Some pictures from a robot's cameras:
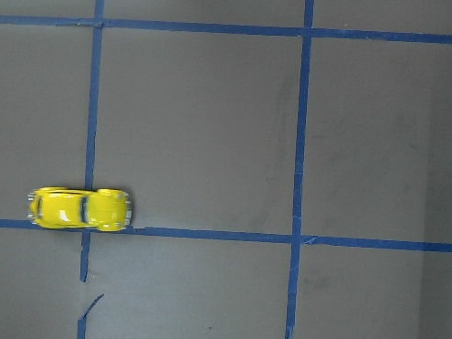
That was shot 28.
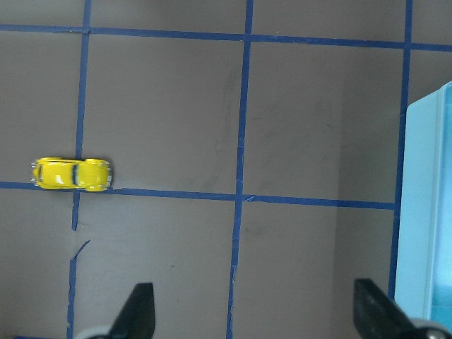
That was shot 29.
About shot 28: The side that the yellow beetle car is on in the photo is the left.
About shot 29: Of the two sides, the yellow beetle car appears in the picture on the left.
